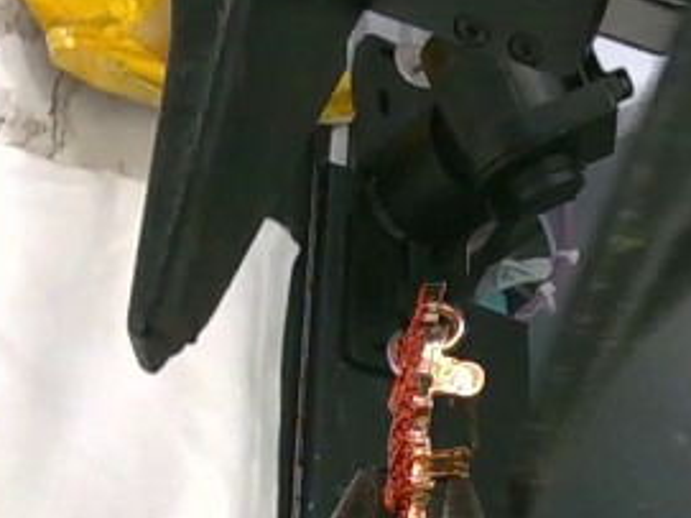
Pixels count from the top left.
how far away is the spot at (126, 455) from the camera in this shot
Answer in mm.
398 mm.

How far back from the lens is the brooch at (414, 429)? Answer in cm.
12.7 cm.

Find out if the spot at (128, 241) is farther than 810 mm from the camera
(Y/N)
N.

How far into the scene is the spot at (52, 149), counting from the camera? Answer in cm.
44.3 cm.

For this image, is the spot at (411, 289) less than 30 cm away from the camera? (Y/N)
N.

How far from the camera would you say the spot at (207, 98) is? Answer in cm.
12.6 cm.

